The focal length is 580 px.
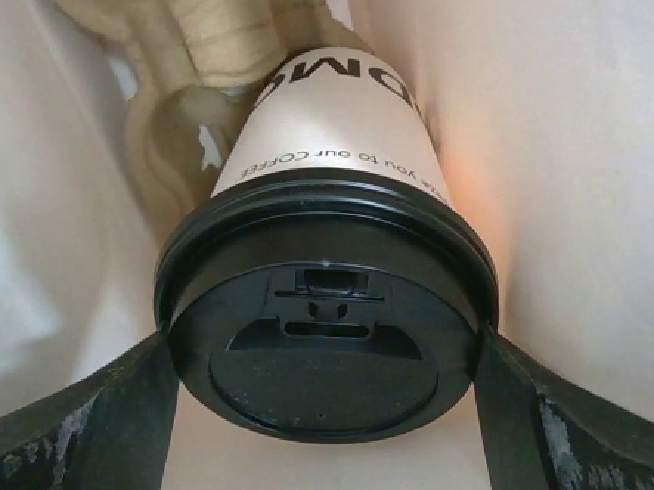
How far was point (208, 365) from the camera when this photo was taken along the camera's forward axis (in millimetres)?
141

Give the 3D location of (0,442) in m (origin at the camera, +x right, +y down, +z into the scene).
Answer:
(-0.045, 0.027, 0.080)

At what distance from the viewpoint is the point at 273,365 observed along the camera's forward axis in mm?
141

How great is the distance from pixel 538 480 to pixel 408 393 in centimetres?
5.4

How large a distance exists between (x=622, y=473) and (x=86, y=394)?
0.084 meters

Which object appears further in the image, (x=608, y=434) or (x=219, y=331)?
(x=219, y=331)

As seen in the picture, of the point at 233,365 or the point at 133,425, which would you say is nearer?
the point at 133,425

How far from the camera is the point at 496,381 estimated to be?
120mm

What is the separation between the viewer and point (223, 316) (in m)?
0.133

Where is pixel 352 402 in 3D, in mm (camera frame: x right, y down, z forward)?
(7, 41, 151)

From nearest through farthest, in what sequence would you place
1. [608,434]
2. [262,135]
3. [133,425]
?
[608,434] → [133,425] → [262,135]

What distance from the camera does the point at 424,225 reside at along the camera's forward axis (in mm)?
134

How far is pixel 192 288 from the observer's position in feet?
0.436

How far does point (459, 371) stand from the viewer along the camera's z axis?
14.0cm

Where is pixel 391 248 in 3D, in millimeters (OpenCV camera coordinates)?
(15, 1, 129)

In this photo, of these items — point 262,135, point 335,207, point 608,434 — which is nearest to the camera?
point 608,434

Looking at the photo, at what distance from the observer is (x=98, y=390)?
4.03 inches

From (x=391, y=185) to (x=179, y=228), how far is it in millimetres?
52

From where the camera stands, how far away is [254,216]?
135mm

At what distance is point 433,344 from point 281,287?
0.126 ft

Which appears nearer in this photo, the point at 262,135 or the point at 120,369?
the point at 120,369

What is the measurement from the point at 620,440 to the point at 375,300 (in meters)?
0.064

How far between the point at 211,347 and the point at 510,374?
0.069 meters
